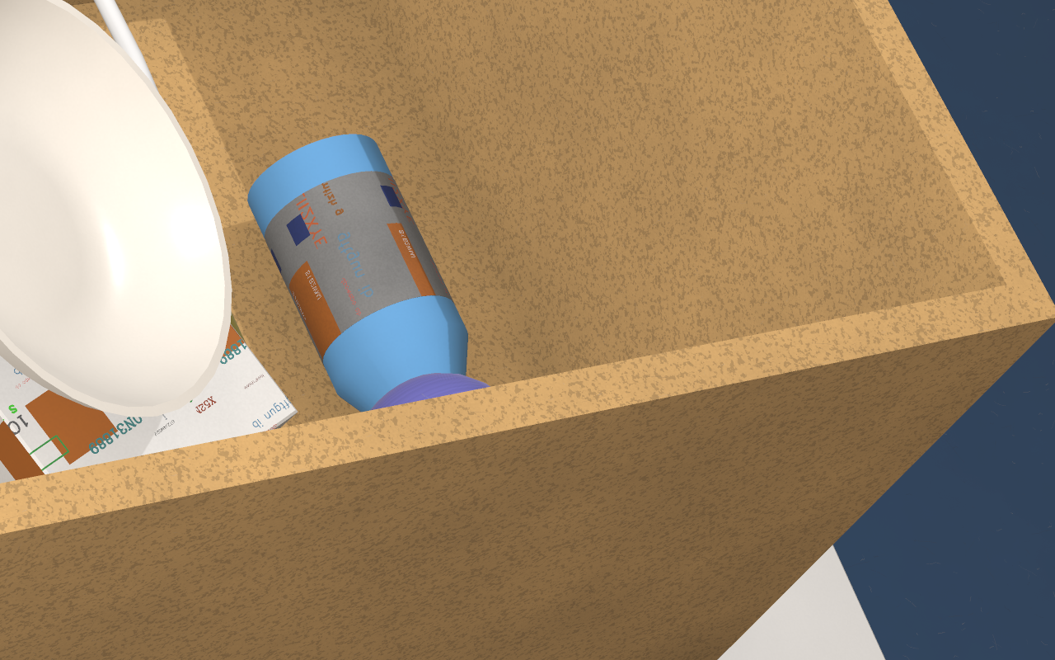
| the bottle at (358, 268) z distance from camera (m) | 1.33 |
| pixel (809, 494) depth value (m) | 1.25 |
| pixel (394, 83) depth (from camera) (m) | 1.44 |
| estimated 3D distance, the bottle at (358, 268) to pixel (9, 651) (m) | 0.29 |
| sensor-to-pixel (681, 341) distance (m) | 1.33 |
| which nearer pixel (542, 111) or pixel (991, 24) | pixel (542, 111) |
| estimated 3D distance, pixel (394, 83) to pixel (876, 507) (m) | 1.27 |
